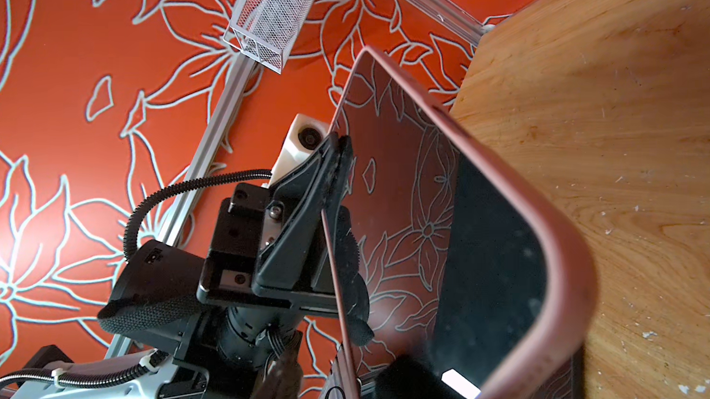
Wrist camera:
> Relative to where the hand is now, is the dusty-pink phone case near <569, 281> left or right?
right
